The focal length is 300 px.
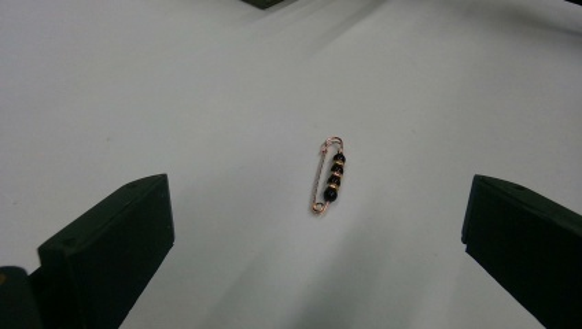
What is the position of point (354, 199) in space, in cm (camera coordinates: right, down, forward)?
(3.6, 1.9, 16.7)

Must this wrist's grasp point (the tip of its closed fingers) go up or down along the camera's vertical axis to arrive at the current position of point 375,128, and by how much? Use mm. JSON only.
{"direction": "up", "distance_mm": 33}

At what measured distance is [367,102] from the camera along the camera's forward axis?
0.223 m

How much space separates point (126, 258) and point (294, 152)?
0.413ft

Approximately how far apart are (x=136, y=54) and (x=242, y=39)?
8.5 centimetres

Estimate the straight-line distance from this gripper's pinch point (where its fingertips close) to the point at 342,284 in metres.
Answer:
0.055

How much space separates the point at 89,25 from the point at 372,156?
247 millimetres

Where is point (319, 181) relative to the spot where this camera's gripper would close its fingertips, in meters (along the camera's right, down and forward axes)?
(0.006, 0.002, 0.058)

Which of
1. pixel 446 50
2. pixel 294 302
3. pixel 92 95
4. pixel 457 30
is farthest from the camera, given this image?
pixel 457 30

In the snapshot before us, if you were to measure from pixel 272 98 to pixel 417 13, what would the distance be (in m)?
0.234

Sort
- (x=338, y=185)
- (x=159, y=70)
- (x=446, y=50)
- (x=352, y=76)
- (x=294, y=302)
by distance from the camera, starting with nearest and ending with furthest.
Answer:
(x=294, y=302)
(x=338, y=185)
(x=159, y=70)
(x=352, y=76)
(x=446, y=50)

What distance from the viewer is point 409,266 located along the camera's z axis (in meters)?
0.146

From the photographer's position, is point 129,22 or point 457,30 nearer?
point 129,22

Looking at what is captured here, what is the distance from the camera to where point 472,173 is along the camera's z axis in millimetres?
191

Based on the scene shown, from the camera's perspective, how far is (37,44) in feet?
0.714

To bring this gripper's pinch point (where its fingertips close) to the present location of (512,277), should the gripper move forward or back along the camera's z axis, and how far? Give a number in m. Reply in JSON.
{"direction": "back", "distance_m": 0.040}

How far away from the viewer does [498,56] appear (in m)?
0.294

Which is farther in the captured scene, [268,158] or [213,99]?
[213,99]

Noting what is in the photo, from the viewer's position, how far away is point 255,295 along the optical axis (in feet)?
0.425

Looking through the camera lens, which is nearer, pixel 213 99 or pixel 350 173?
pixel 350 173

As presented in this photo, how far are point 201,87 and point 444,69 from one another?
21.1 centimetres

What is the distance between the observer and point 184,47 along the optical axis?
0.238 metres

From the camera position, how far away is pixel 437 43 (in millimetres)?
296

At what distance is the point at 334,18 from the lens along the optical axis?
301 mm

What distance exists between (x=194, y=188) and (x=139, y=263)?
9.0 cm

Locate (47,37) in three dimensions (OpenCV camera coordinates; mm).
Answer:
(-184, -96, 223)

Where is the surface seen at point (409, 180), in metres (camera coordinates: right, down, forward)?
(0.072, 0.009, 0.181)
